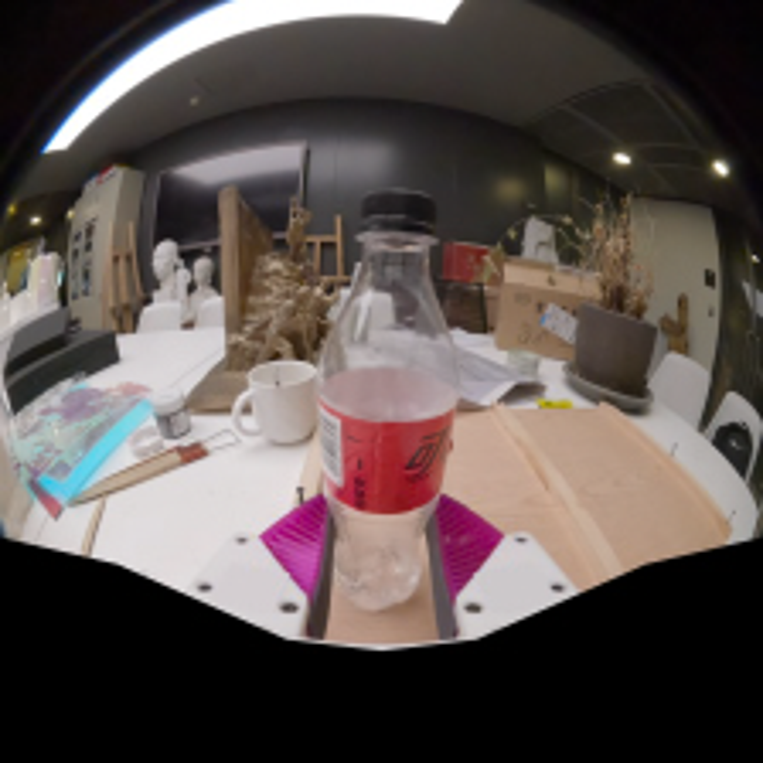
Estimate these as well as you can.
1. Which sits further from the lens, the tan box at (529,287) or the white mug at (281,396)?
the tan box
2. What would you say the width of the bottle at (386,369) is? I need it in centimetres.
about 5 centimetres
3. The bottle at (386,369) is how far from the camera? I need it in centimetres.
about 9 centimetres
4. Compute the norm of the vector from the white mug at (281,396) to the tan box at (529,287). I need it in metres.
about 0.77 metres
